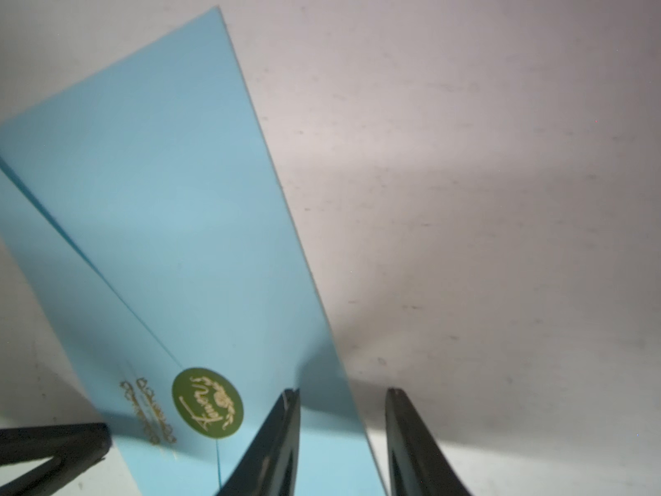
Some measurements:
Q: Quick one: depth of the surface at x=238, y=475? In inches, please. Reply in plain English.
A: Relative to the camera, the surface at x=238, y=475 sits at a depth of 2.5 in.
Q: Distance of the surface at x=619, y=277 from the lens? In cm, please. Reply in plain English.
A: The distance from the camera to the surface at x=619, y=277 is 7.9 cm.
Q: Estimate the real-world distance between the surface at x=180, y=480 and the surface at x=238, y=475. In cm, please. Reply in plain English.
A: The distance separating the surface at x=180, y=480 and the surface at x=238, y=475 is roughly 9.2 cm.
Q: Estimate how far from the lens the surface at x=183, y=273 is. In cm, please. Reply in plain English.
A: From where the picture was taken, the surface at x=183, y=273 is about 10.1 cm away.
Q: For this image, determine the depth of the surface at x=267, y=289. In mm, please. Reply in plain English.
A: The camera is separated from the surface at x=267, y=289 by 97 mm.
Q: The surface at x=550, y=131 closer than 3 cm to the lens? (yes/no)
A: No.
